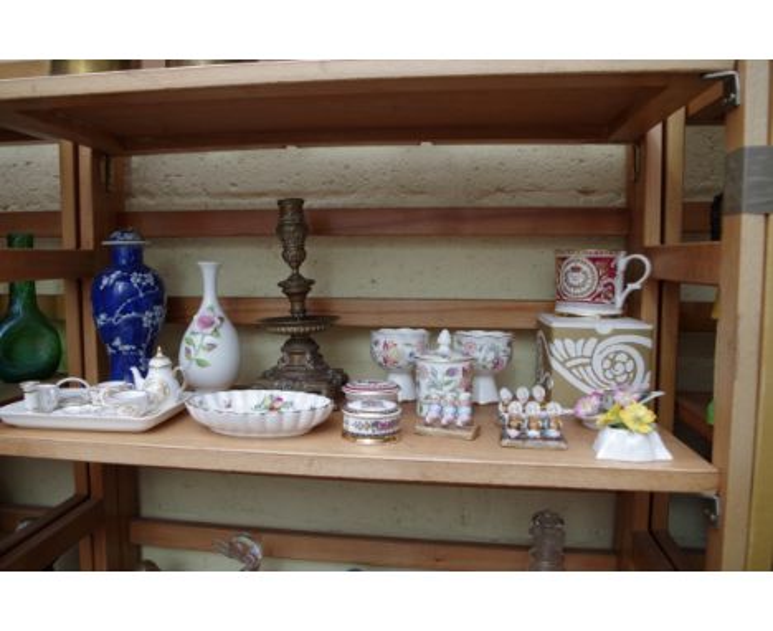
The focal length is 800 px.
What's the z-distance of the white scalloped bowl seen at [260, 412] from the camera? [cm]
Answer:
91.8 centimeters.
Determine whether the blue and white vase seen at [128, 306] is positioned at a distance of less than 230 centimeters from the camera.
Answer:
Yes.
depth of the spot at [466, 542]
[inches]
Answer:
47.4 inches.
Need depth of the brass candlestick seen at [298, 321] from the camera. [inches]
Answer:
41.3 inches.
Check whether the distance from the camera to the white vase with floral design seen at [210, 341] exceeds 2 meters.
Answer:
No.
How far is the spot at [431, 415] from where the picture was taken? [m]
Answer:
0.942 meters.
